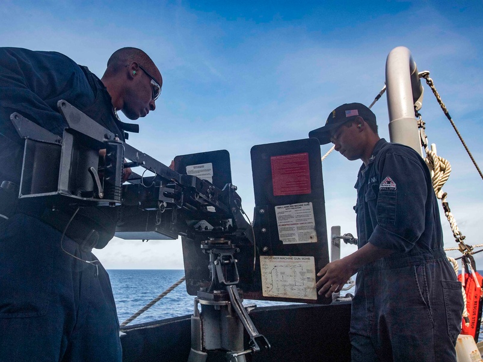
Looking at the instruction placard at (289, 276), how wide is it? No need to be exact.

0.2 meters

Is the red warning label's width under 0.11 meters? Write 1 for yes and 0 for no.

0

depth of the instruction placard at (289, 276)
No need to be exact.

1.5 meters

